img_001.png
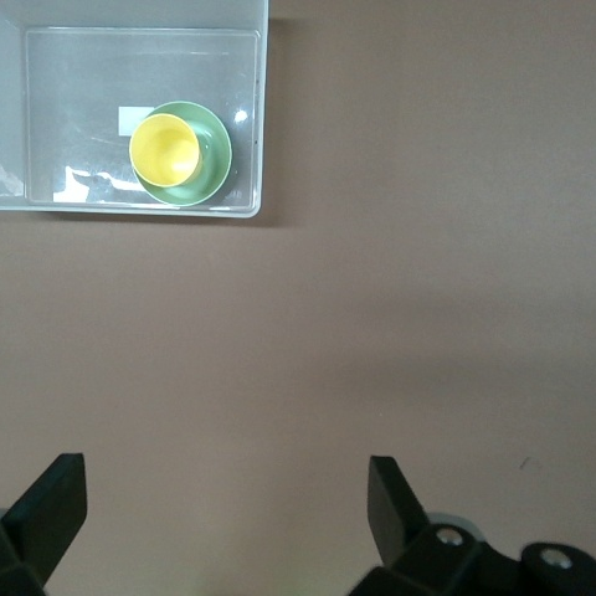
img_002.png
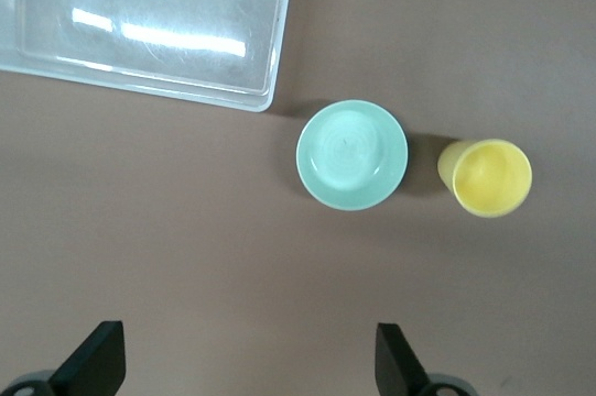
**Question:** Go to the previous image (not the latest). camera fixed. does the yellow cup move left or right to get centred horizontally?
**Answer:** right

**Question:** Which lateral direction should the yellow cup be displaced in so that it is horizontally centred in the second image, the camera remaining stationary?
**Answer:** left

